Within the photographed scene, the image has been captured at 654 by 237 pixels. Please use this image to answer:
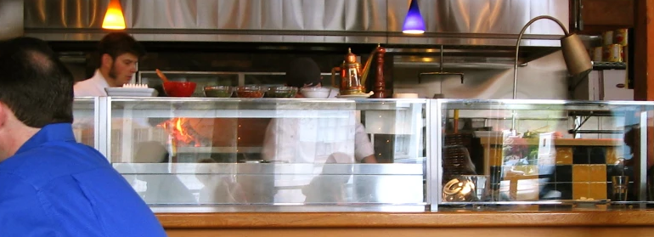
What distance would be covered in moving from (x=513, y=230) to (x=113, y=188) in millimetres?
2381

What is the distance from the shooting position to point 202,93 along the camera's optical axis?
6690 millimetres

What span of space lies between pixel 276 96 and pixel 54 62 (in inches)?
90.3

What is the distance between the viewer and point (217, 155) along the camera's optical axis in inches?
143

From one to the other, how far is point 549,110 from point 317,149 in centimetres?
102

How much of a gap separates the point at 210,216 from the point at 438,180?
38.0 inches

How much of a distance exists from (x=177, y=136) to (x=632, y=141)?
1987mm

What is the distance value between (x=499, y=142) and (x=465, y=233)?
46 cm

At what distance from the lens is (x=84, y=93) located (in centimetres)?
399

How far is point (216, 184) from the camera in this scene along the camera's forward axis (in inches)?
142

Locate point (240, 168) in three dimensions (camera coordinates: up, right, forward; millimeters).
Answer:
(-212, -364, 3633)

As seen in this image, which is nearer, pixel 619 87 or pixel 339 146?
pixel 339 146

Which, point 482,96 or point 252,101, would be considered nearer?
point 252,101

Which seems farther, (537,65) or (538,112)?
(537,65)

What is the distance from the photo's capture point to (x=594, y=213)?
3.53 m

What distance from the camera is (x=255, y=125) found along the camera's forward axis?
3.65m

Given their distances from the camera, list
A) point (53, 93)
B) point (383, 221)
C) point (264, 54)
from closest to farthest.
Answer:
point (53, 93)
point (383, 221)
point (264, 54)

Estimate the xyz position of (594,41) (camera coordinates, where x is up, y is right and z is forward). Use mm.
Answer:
(724, 2509, 7960)

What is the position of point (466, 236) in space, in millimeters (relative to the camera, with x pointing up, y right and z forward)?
(-485, 574, 3500)

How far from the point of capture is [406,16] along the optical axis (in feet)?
19.1

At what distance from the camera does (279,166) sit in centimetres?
365

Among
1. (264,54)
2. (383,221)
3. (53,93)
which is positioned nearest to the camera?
(53,93)

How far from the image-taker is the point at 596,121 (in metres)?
3.73
